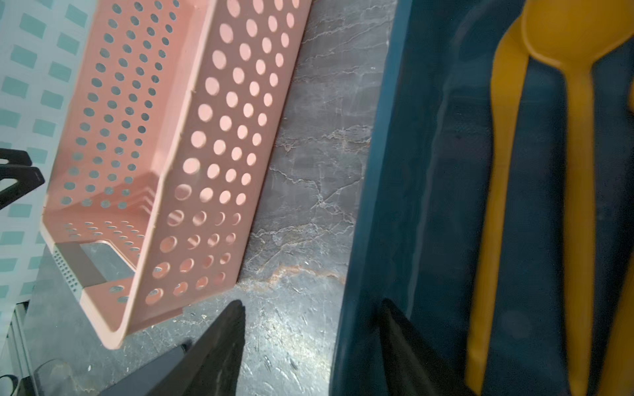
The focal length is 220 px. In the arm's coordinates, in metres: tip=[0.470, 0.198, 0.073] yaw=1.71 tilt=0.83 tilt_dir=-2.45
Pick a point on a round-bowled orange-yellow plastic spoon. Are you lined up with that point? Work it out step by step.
Round-bowled orange-yellow plastic spoon: pixel (571, 30)
Where the gripper would land if lowered vertically: (352, 290)
Offset right in the image ≈ 0.116 m
Offset up in the image ≈ 0.119 m
Image right, in the arm's axes = (cos(yaw), sin(yaw)) = (cos(1.71), sin(1.71)) = (-0.139, 0.990)
Image up, in the arm's axes = (-sin(yaw), cos(yaw)) = (-0.990, -0.139)
Move = offset right * image right + offset up * image up = 0.116 * (-0.139, 0.990) + 0.119 * (-0.990, -0.139) = (-0.134, 0.098) m
Target = tip + move = (0.470, 0.198) + (-0.134, 0.098) = (0.336, 0.296) m
Length of the move = sqrt((-0.134)^2 + 0.098^2) = 0.166 m
Lined up (within 0.02 m)? 0.166 >= 0.02, so no
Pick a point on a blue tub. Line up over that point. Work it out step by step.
Blue tub: pixel (423, 198)
Where the gripper would land if lowered vertically: (352, 290)
Offset right in the image ≈ 0.046 m
Offset up in the image ≈ 0.052 m
Image right, in the arm's axes = (cos(yaw), sin(yaw)) = (cos(1.71), sin(1.71)) = (-0.139, 0.990)
Image up, in the arm's axes = (-sin(yaw), cos(yaw)) = (-0.990, -0.139)
Move = offset right * image right + offset up * image up = 0.046 * (-0.139, 0.990) + 0.052 * (-0.990, -0.139) = (-0.058, 0.038) m
Target = tip + move = (0.470, 0.198) + (-0.058, 0.038) = (0.412, 0.236) m
Length of the move = sqrt((-0.058)^2 + 0.038^2) = 0.069 m
Lined up already (within 0.02 m)? 0.069 >= 0.02, so no
